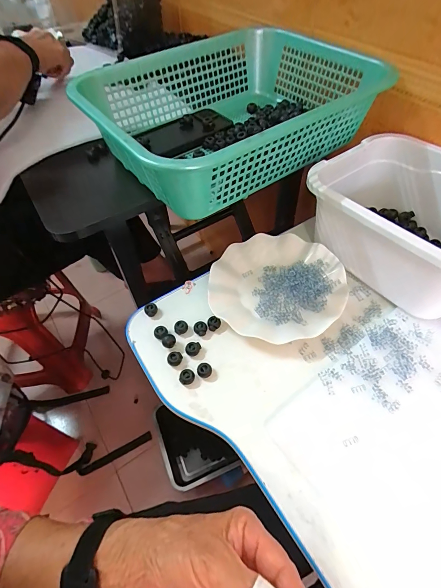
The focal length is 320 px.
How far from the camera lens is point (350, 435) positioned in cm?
33.1

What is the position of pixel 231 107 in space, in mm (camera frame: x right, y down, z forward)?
(20, -360, 618)

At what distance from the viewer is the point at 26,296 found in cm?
77.4

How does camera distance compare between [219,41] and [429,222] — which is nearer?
[429,222]

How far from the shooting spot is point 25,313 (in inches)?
30.39

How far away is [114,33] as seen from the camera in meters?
0.762

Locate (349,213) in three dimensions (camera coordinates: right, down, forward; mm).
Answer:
(155, -97, 385)

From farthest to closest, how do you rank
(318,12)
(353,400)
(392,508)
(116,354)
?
(116,354) → (318,12) → (353,400) → (392,508)

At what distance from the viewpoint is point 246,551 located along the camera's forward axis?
22.8cm

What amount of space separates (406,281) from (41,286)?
79.1 cm

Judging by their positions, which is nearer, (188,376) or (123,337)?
(188,376)

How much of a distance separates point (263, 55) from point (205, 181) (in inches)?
15.38

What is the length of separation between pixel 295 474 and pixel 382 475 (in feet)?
0.274

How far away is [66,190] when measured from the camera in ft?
1.614

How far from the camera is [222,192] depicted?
389 mm

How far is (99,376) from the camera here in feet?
3.468

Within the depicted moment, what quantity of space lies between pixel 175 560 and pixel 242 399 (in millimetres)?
173

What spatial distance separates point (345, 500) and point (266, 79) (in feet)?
2.200

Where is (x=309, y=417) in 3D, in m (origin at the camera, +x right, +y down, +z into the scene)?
(0.098, 0.135, 0.350)

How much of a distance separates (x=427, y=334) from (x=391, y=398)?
4.20 inches

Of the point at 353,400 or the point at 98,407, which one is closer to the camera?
the point at 353,400

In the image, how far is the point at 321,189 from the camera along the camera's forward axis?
41.0 cm

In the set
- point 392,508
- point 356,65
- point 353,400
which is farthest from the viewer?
point 356,65
